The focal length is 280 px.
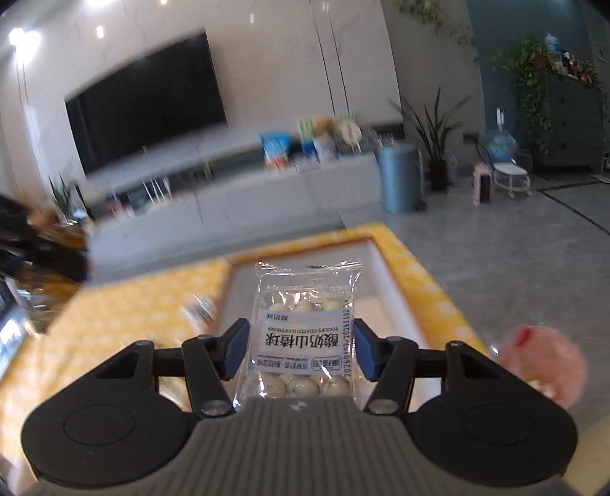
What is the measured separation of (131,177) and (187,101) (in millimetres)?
720

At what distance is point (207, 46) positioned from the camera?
1346 millimetres

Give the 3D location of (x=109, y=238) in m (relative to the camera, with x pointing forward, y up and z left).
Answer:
(1.739, 0.143, 1.398)

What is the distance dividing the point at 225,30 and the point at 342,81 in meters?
0.856

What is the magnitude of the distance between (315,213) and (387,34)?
1383mm

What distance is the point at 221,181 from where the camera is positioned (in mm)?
1840

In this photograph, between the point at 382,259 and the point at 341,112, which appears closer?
the point at 382,259

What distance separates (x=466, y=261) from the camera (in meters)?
1.097

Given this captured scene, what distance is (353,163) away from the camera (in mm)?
1646

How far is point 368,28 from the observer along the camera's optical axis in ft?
4.659

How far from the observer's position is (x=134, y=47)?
132.0 centimetres

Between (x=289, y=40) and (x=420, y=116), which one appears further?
(x=420, y=116)

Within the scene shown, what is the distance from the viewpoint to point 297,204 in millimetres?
1752

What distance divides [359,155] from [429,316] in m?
1.526

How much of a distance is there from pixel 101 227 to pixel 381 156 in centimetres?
197.3

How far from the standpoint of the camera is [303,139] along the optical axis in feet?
5.802

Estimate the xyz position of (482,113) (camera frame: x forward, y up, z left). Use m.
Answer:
(1.713, 1.139, -1.417)

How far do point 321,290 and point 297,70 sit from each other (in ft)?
6.092

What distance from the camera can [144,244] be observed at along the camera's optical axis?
179.0cm

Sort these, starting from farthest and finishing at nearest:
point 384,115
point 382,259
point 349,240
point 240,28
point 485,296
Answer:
point 384,115 > point 240,28 > point 485,296 > point 349,240 > point 382,259

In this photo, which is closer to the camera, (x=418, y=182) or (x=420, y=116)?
(x=418, y=182)

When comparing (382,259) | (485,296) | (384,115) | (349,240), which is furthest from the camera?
(384,115)

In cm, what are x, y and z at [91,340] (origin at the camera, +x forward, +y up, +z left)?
(47.7, -17.7, 45.3)
